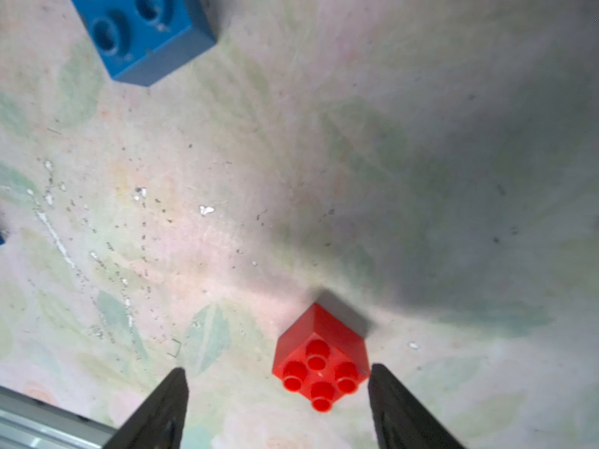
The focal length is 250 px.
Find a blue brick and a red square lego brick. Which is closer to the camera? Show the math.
Blue brick: pixel (149, 35), depth ≈ 7.4 cm
Red square lego brick: pixel (322, 359), depth ≈ 10.8 cm
Comparison: 7.4 < 10.8
Closer: blue brick
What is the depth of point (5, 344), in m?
0.18
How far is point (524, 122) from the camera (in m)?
0.08
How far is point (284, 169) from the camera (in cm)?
10.2
